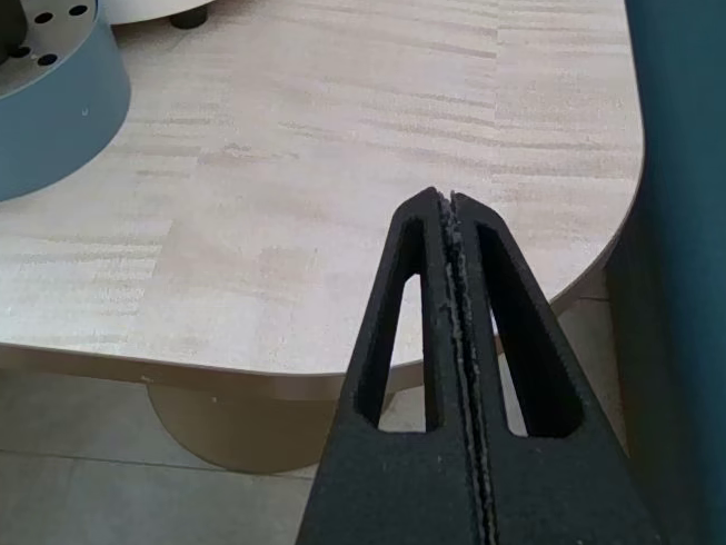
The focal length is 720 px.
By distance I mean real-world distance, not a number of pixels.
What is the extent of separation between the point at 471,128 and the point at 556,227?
66mm

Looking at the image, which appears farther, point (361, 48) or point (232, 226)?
point (361, 48)

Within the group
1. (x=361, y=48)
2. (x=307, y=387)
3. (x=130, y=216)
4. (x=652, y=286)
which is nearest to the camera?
(x=307, y=387)

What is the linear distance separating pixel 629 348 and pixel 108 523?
71.4 centimetres

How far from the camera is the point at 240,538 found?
0.96 metres

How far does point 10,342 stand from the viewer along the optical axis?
0.27 meters

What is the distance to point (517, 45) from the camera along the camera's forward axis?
0.37 m

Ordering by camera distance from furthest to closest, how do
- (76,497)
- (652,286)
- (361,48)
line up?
(76,497) → (652,286) → (361,48)

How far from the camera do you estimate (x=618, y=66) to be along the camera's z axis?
0.36m

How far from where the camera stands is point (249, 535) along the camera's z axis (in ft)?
3.17

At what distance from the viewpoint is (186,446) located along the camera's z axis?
1043mm

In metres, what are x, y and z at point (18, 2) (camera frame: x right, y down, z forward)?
(-0.143, -0.112, 0.297)

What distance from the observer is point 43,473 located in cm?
103.3

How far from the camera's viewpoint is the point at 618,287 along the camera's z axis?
0.84m

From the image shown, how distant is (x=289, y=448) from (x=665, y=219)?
0.59 m

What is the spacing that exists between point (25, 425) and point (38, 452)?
0.05 m

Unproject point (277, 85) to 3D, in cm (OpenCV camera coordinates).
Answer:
(-4.2, -9.3, 35.3)

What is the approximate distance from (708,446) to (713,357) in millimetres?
79

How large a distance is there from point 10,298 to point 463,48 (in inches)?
9.56

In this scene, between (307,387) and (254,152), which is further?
(254,152)

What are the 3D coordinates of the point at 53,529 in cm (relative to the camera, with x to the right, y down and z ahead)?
(-41.6, 34.6, 98.7)

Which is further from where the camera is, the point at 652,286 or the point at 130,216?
the point at 652,286

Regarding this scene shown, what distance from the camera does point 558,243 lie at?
0.30 m
